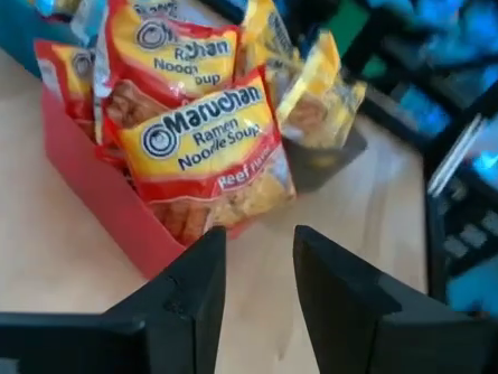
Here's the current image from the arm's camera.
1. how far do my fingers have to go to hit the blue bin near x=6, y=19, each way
left: 8.5 inches; up: 3.1 inches; forward: 10.7 inches
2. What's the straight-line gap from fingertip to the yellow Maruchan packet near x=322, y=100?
approx. 10.6 inches
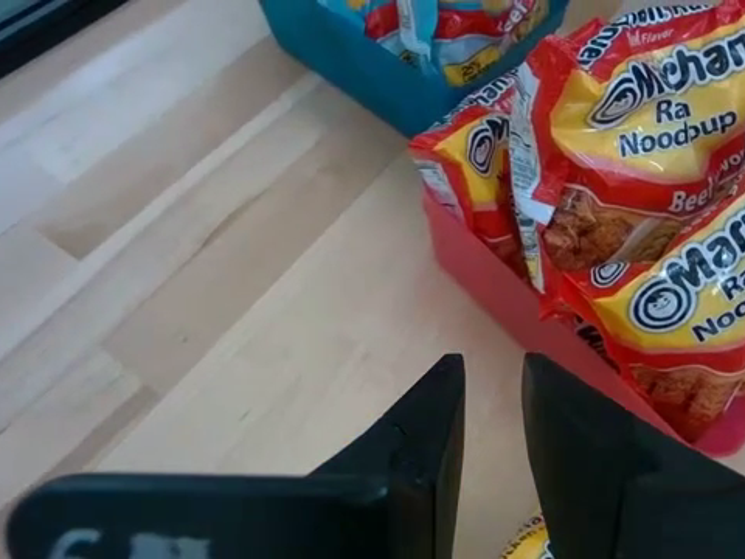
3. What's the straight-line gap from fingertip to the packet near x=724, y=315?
approx. 4.7 inches
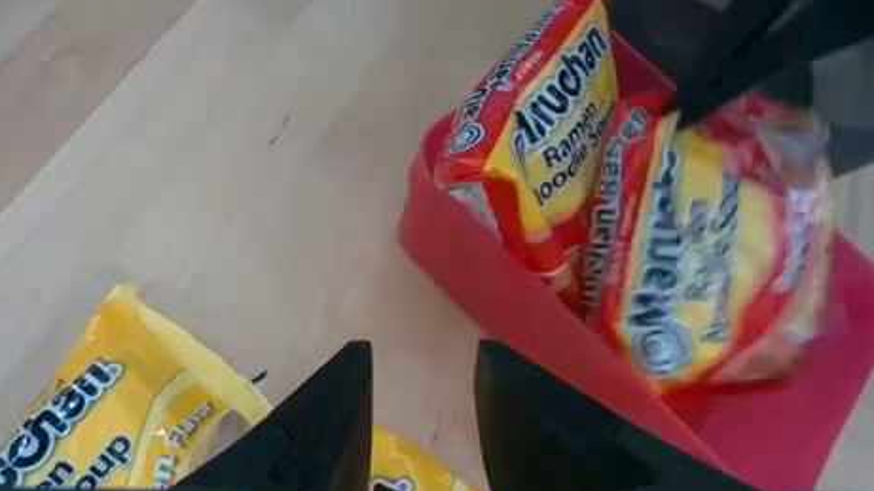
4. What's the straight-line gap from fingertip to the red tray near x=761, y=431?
approx. 8.8 inches
